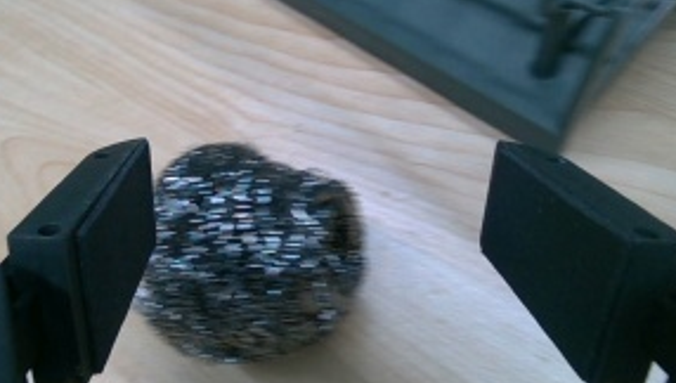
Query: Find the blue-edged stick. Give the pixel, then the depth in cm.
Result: I'd need a view that shows the blue-edged stick, and this one doesn't.
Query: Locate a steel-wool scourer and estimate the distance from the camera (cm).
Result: (251, 251), 11.2 centimeters
